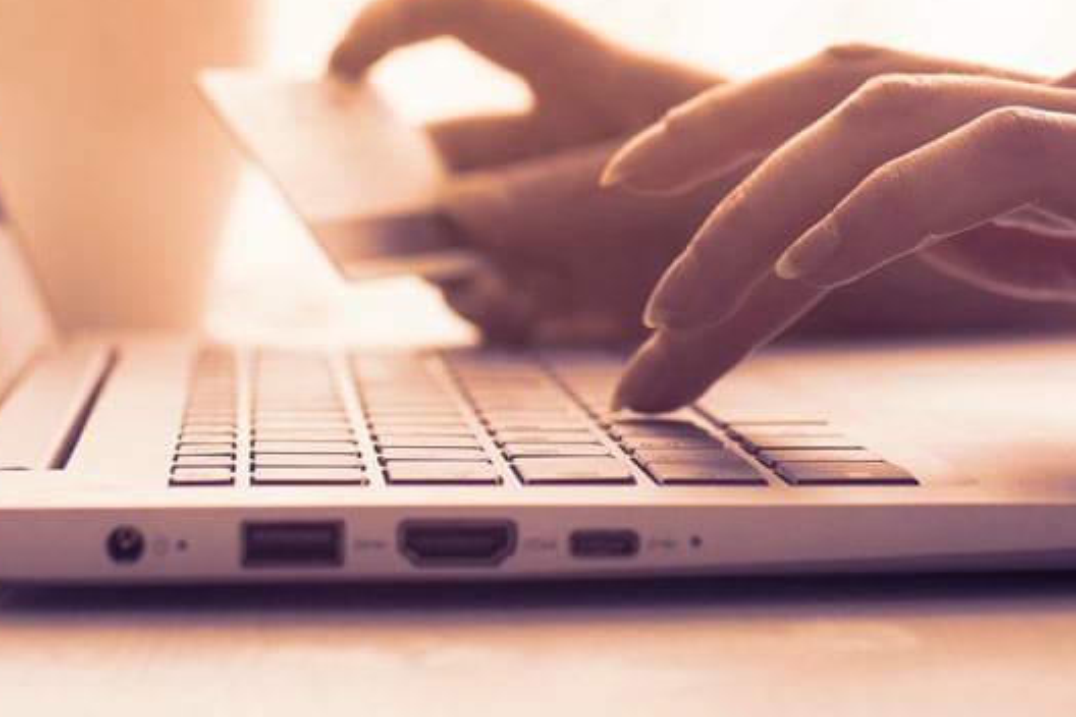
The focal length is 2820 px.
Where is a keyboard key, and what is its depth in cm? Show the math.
Position in the image: (844, 473)
Edge pixels: (775, 469), (913, 475)
Size in the image = √((913 − 775)² + (475 − 469)²) = 138 px
Real size ≈ 1.9 cm
Distance = focal length × real size / size in the image = 2820 × 1.9 / 138 = 38.8 cm
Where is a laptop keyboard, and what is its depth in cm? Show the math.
Position in the image: (475, 426)
Edge pixels: (182, 414), (909, 475)
Size in the image = √((909 − 182)² + (475 − 414)²) = 730 px
Real size ≈ 10.9 cm
Distance = focal length × real size / size in the image = 2820 × 10.9 / 730 = 42.1 cm
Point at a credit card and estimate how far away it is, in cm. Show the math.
Position in the image: (347, 172)
Edge pixels: (202, 72), (471, 273)
Size in the image = √((471 − 202)² + (273 − 72)²) = 336 px
Real size ≈ 6.9 cm
Distance = focal length × real size / size in the image = 2820 × 6.9 / 336 = 57.9 cm
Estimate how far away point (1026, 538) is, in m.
0.376
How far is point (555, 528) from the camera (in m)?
0.368
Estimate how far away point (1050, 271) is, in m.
0.506
